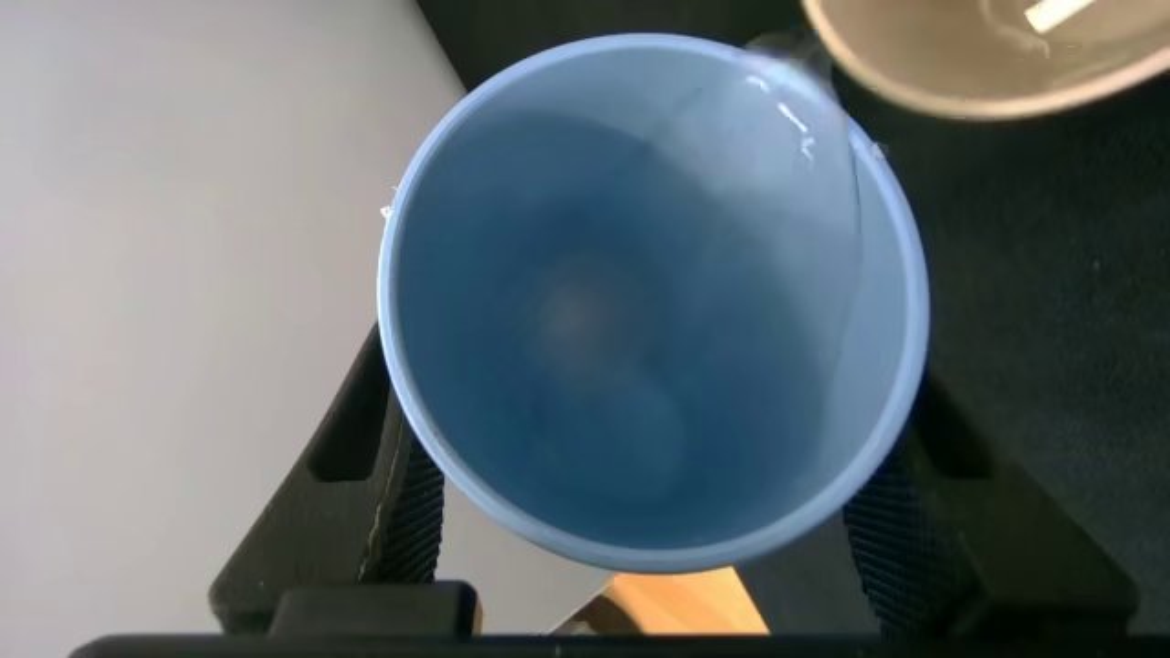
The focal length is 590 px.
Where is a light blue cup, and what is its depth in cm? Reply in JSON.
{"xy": [611, 337], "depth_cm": 13.1}
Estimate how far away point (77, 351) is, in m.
0.290
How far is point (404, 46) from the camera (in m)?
0.398
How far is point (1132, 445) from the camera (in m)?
0.186
